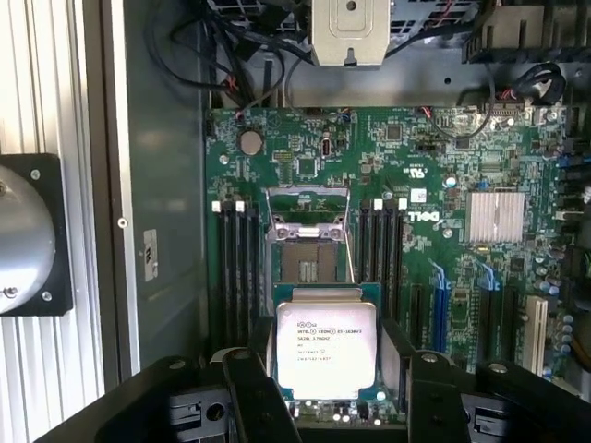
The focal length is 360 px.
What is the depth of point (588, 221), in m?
0.294
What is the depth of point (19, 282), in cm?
32.8
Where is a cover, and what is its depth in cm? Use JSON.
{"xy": [309, 230], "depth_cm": 31.3}
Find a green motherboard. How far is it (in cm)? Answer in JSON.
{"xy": [442, 157], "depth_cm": 30.7}
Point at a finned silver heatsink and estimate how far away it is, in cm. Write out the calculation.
Pixel: (495, 216)
Edge pixels: (467, 217), (523, 217)
Apparent span = 523 − 467 = 56 px
Actual span ≈ 4.6 cm
Depth = focal length × actual span / apparent span = 360 × 4.6 / 56 = 29.6 cm
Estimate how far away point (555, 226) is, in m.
0.307
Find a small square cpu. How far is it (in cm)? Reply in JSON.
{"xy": [327, 350], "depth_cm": 13.8}
